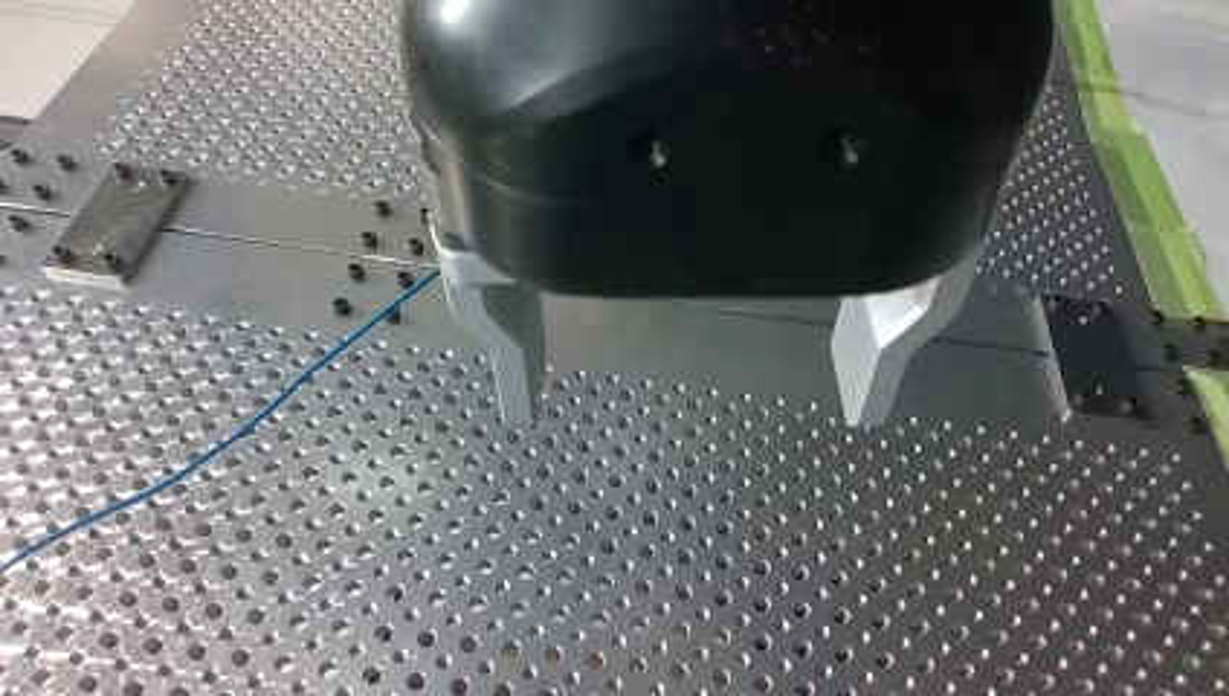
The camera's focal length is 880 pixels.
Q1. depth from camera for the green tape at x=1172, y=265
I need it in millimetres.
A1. 638mm.

